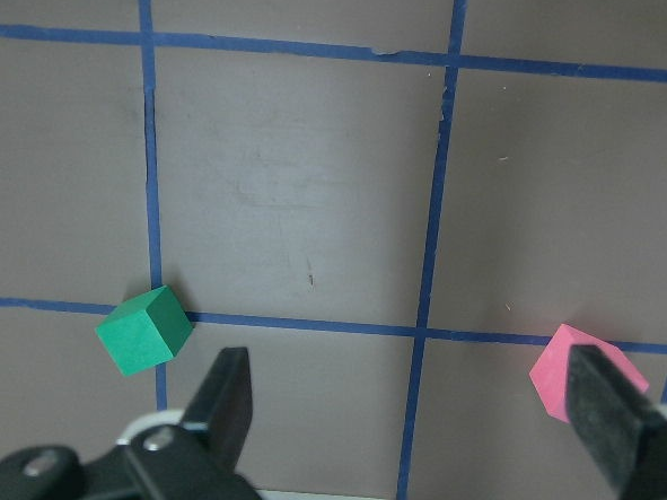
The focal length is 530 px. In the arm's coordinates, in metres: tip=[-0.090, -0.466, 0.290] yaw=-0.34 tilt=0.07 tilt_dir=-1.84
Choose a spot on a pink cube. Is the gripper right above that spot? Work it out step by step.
Pink cube: at (547, 375)
Where the gripper would land: (389, 178)
Error right in the image ≈ 0.134 m
Error up in the image ≈ -0.170 m
Image right, in the arm's axes = (cos(yaw), sin(yaw)) = (cos(-0.34), sin(-0.34)) = (0.943, -0.333)
Image up, in the arm's axes = (-sin(yaw), cos(yaw)) = (0.333, 0.943)
Move = error right × image right + error up × image up = 0.134 × (0.943, -0.333) + (-0.170) × (0.333, 0.943) = (0.070, -0.205) m
Goal = tip + move = (-0.090, -0.466) + (0.070, -0.205) = (-0.020, -0.671) m
Length of the move = √(0.070² + (-0.205)²) = 0.217 m
Lined up (within 0.02 m)? 0.217 ≥ 0.02, so no
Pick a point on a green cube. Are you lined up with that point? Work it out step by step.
Green cube: at (143, 333)
Where the gripper would land: (389, 178)
Error right in the image ≈ -0.201 m
Error up in the image ≈ -0.115 m
Image right, in the arm's axes = (cos(yaw), sin(yaw)) = (cos(-0.34), sin(-0.34)) = (0.943, -0.333)
Image up, in the arm's axes = (-sin(yaw), cos(yaw)) = (0.333, 0.943)
Move = error right × image right + error up × image up = -0.201 × (0.943, -0.333) + (-0.115) × (0.333, 0.943) = (-0.228, -0.042) m
Goal = tip + move = (-0.090, -0.466) + (-0.228, -0.042) = (-0.318, -0.508) m
Length of the move = √((-0.228)² + (-0.042)²) = 0.232 m
Lined up (within 0.02 m)? 0.232 ≥ 0.02, so no
